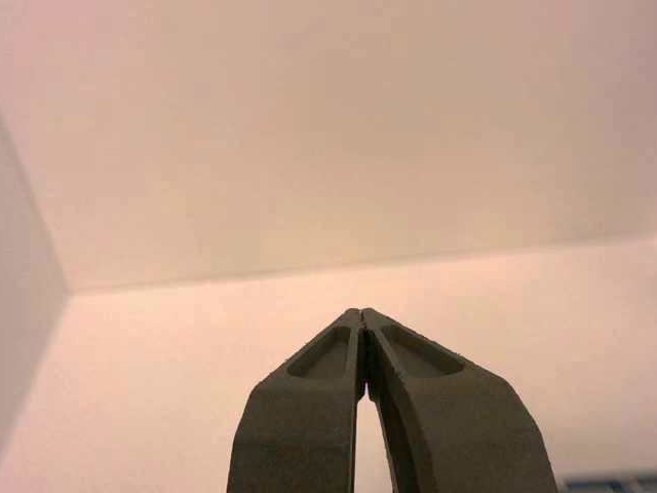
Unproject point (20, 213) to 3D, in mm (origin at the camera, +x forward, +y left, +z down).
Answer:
(552, 384, -42)

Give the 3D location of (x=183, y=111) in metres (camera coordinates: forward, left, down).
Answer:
(0.529, 0.173, -0.161)

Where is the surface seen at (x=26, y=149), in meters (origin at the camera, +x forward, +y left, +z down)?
(0.541, 0.369, -0.119)

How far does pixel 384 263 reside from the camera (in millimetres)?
681

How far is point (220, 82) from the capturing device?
512 mm

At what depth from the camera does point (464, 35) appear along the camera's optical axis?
50.1 cm

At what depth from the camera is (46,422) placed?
486 millimetres

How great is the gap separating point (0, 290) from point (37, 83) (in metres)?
0.24

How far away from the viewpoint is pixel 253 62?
19.72 inches

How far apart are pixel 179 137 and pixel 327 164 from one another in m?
0.19

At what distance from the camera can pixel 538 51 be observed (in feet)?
1.71

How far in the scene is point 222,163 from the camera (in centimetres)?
56.6

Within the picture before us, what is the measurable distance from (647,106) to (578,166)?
0.361 feet

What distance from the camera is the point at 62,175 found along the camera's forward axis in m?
0.56

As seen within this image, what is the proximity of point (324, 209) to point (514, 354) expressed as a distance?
0.31m

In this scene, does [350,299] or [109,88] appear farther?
[350,299]

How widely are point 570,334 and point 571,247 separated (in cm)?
19.6

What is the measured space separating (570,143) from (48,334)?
0.75 metres

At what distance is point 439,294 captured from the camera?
2.044ft

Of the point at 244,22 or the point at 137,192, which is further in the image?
the point at 137,192
